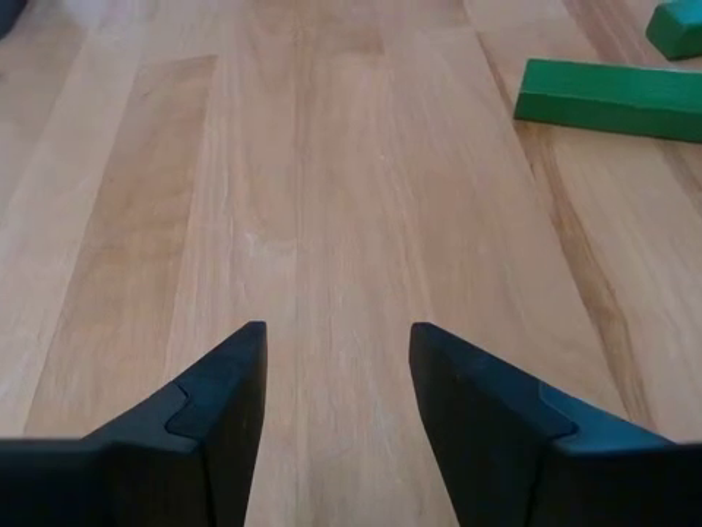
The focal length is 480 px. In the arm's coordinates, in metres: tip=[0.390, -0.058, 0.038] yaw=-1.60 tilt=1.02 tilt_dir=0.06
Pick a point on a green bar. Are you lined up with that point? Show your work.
Green bar: pixel (635, 101)
Spot straight below the gripper: (346, 420)
Offset right in the picture ≈ 0.118 m
Offset up in the picture ≈ 0.108 m
Picture right, in the arm's axes = (cos(yaw), sin(yaw)) = (cos(-1.60), sin(-1.60)) = (-0.029, -1.000)
Picture up, in the arm's axes = (-sin(yaw), cos(yaw)) = (1.000, -0.029)
Move = offset right × picture right + offset up × picture up = 0.118 × (-0.029, -1.000) + 0.108 × (1.000, -0.029) = (0.105, -0.121) m
New position = tip + move = (0.390, -0.058) + (0.105, -0.121) = (0.495, -0.179) m
Distance to move = √(0.105² + (-0.121)²) = 0.160 m
Lined up (within 0.02 m)? 0.160 ≥ 0.02, so no
